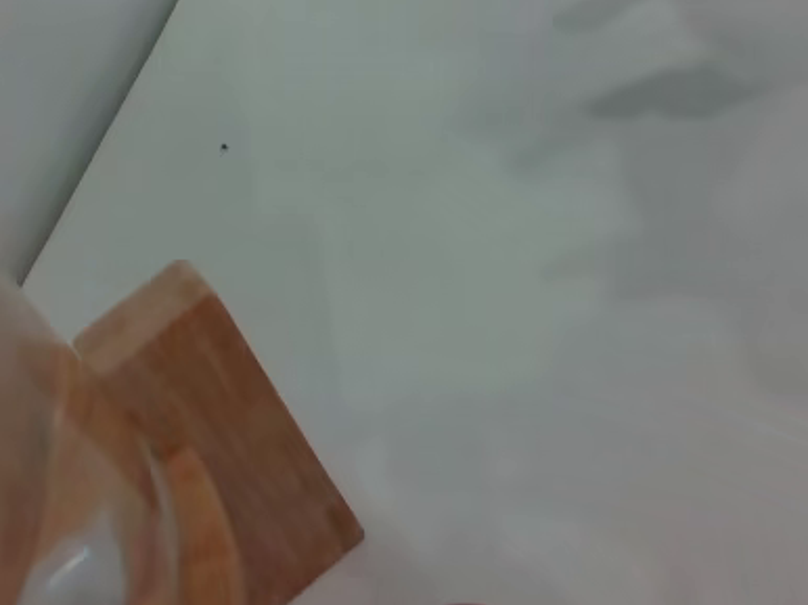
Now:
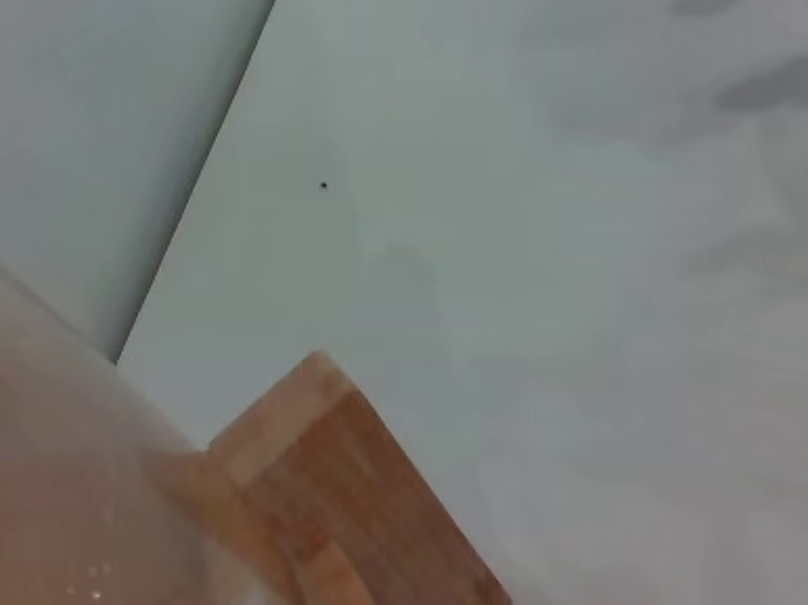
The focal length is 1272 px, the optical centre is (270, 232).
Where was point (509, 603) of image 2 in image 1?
[362, 535]
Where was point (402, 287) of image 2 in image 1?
[288, 247]
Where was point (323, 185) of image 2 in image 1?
[223, 146]
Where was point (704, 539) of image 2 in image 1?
[543, 482]
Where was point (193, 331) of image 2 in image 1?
[87, 281]
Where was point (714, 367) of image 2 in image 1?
[566, 329]
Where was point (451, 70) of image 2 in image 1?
[350, 50]
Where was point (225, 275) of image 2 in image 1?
[121, 229]
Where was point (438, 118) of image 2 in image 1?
[334, 93]
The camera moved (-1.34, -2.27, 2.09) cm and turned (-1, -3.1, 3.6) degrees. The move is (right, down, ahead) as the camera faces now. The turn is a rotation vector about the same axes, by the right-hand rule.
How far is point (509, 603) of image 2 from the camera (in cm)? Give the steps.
Same point in image 1: (362, 535)
Lens distortion: small
Corrected for the turn = (362, 535) rotated by (1, 3.1, -3.6) degrees = (449, 505)
Disparity in y = 505 − 603 = -98 px
Pixels from centre = 505 − 232 = 273 px
Depth = (focal length × move down − pixels from centre × move ahead) ÷ disparity = (1272 × (-2.27) − 273 × 2.09) ÷ (-98) = (-2887.44 − 570.57) ÷ (-98) = -3458.01 ÷ (-98) = 35.3 cm
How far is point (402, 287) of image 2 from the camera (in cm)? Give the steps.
Same point in image 1: (288, 247)
Lens distortion: small
Corrected for the turn = (288, 247) rotated by (1, 3.1, -3.6) degrees = (357, 221)
Disparity in y = 221 − 287 = -66 px
Pixels from centre = 221 − 232 = -11 px
Depth = (focal length × move down − pixels from centre × move ahead) ÷ disparity = (1272 × (-2.27) − (-11) × 2.09) ÷ (-66) = (-2887.44 − (-22.99)) ÷ (-66) = -2864.45 ÷ (-66) = 43.4 cm
